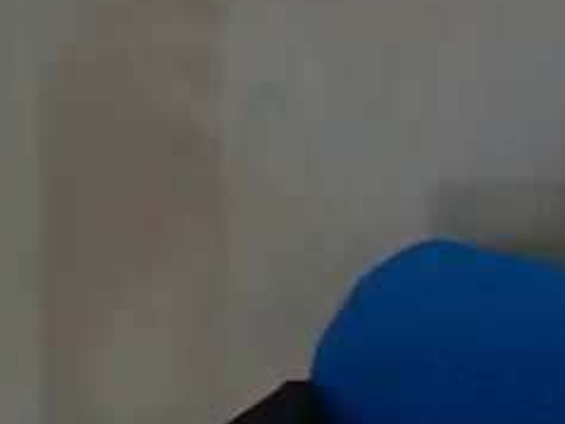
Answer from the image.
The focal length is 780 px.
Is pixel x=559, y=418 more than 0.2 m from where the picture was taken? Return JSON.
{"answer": false}
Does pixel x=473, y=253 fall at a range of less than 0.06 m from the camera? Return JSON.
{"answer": false}
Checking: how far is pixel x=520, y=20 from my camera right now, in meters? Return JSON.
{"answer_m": 0.130}
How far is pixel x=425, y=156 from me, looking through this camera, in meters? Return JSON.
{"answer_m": 0.137}
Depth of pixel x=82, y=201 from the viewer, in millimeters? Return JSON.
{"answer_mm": 168}
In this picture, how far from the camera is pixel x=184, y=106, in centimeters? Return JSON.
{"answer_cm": 15.7}
